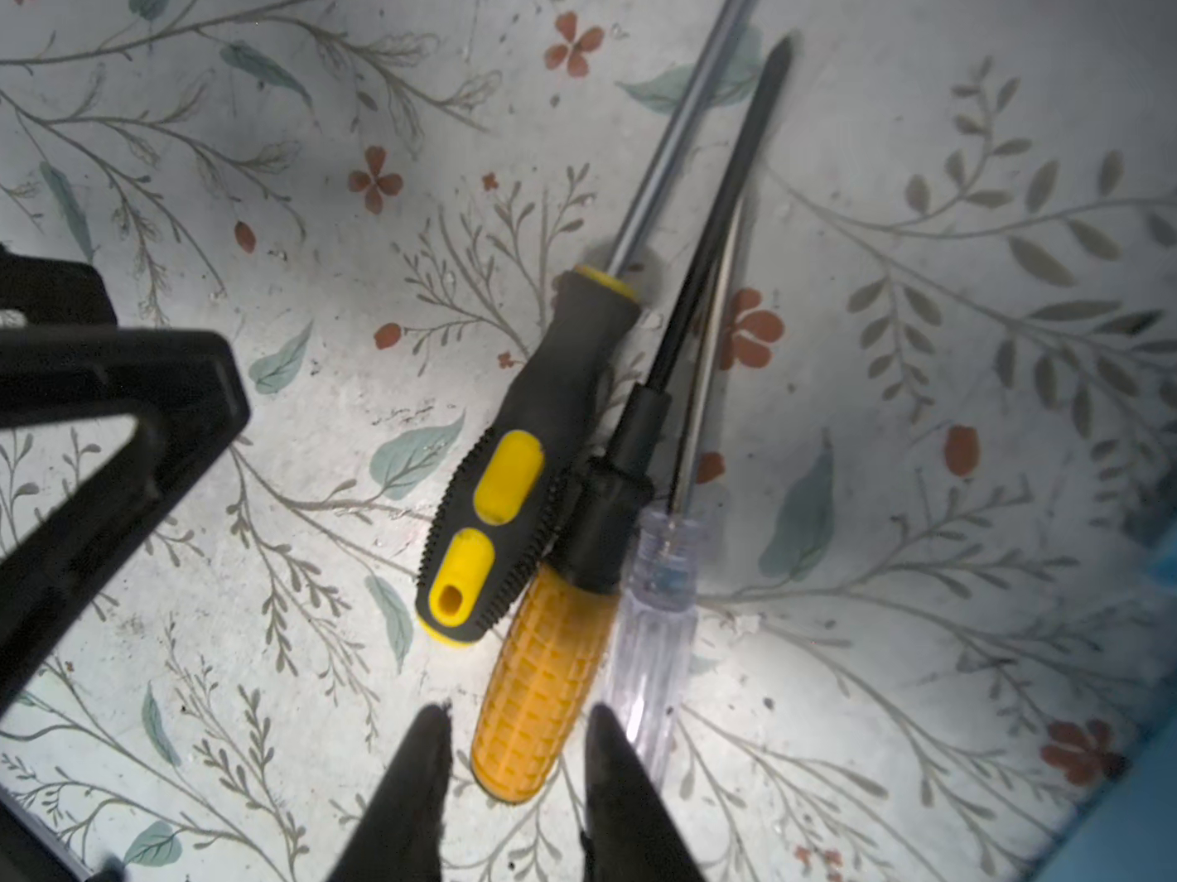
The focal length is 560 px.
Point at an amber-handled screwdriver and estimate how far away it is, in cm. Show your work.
Pixel: (547, 665)
Endpoints: (497, 796), (788, 39)
Apparent span = √((788 - 497)² + (796 - 39)²) = 811 px
True span ≈ 16.4 cm
Distance = focal length × true span / apparent span = 560 × 16.4 / 811 = 11.3 cm
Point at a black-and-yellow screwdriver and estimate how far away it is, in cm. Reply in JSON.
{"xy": [492, 527], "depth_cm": 11.7}
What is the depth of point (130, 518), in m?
0.08
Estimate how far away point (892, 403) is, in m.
0.11
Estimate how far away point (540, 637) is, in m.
0.12
